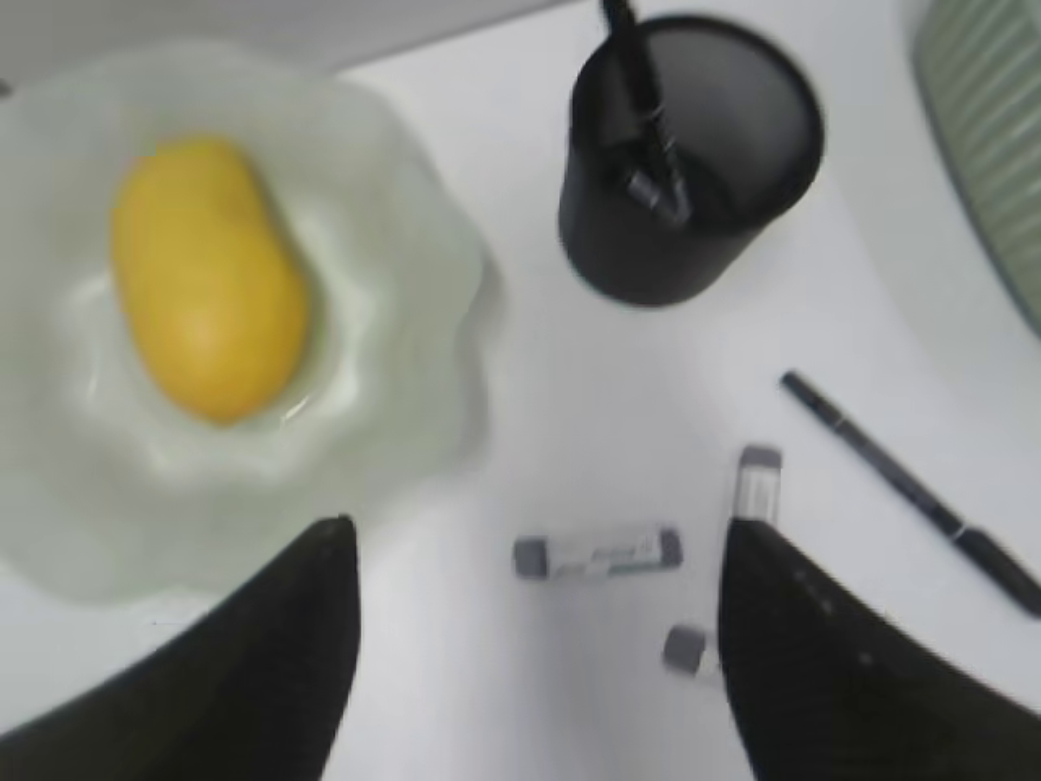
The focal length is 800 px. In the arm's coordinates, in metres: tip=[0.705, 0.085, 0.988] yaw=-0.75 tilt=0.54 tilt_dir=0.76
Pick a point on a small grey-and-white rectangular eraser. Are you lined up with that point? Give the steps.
Small grey-and-white rectangular eraser: pixel (597, 555)
Spot straight below the gripper: (510, 535)
Offset right in the picture ≈ 0.034 m
Offset up in the picture ≈ -0.007 m
Picture right, in the arm's axes = (cos(yaw), sin(yaw)) = (cos(-0.75), sin(-0.75)) = (0.732, -0.682)
Picture up, in the arm's axes = (-sin(yaw), cos(yaw)) = (0.682, 0.732)
Move = offset right × picture right + offset up × picture up = 0.034 × (0.732, -0.682) + (-0.007) × (0.682, 0.732) = (0.020, -0.028) m
Target = tip + move = (0.705, 0.085) + (0.020, -0.028) = (0.725, 0.057) m
Length of the move = √(0.020² + (-0.028)²) = 0.034 m
Lined up (within 0.02 m)? 0.034 ≥ 0.02, so no
